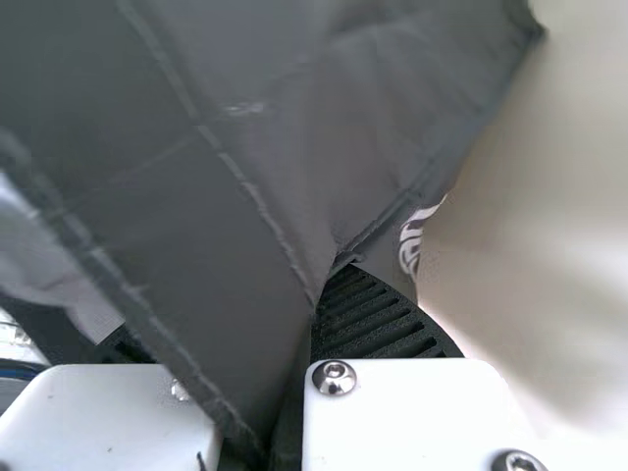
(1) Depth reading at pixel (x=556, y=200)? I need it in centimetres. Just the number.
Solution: 27.3
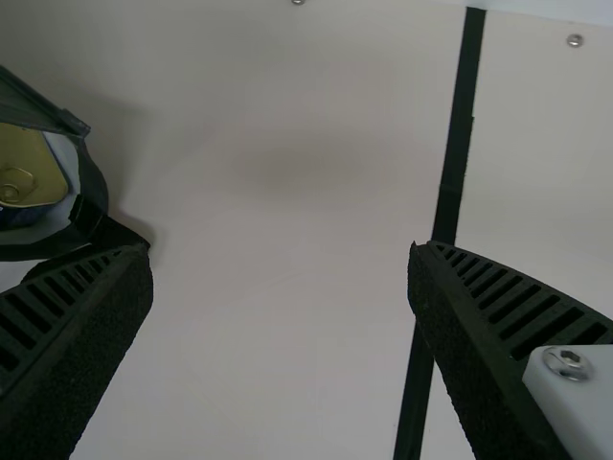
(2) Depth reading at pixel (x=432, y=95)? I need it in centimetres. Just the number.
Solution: 32.9
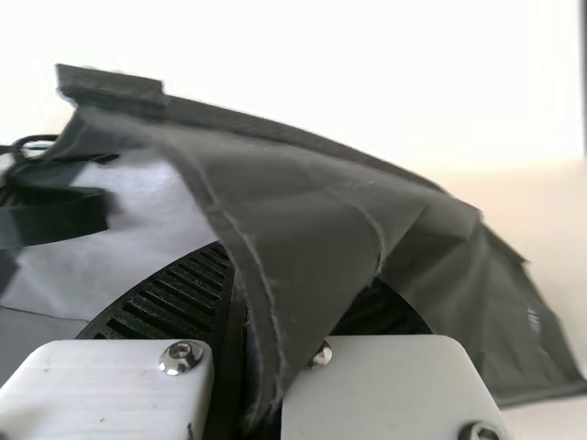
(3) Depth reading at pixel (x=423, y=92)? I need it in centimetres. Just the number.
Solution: 50.0
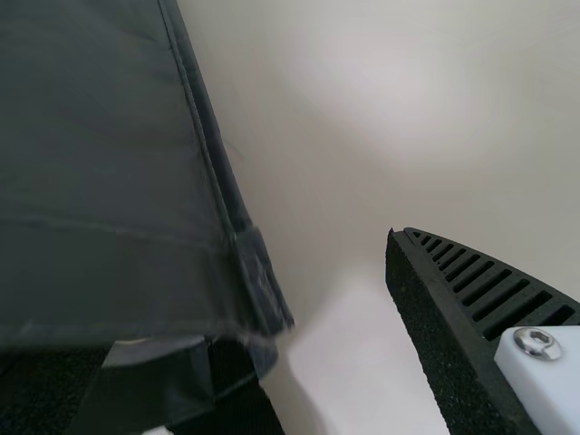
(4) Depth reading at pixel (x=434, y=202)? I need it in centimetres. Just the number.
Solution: 15.8
